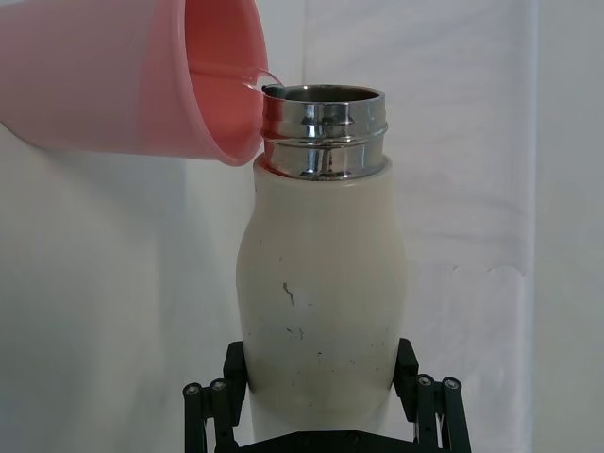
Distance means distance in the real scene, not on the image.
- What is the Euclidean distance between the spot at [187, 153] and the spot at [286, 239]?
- Around 1.7 in.
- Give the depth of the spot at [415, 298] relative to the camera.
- Around 18.5 in.
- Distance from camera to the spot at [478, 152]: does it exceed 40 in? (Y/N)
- N.
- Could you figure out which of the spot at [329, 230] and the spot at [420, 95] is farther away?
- The spot at [420, 95].
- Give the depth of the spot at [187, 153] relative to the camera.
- Around 4.8 in.
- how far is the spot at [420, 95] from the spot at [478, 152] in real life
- Around 4.1 in.
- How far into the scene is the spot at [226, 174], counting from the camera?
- Around 12.4 in.
